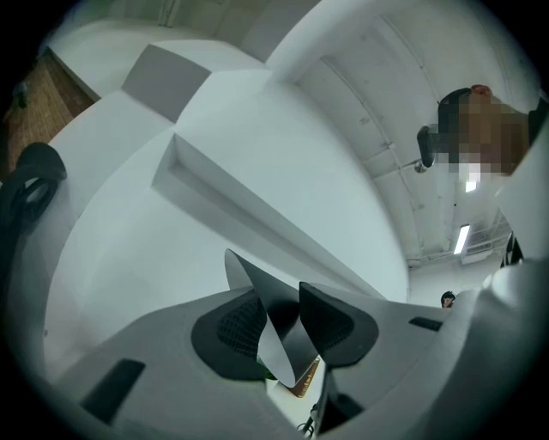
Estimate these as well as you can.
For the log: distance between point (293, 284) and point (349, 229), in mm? 455 mm
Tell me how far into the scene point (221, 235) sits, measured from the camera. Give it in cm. 48.3 cm
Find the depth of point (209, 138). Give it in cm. 36.6 cm
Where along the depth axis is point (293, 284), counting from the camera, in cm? 62.4 cm
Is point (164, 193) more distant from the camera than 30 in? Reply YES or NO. NO
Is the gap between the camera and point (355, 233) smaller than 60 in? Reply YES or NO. YES
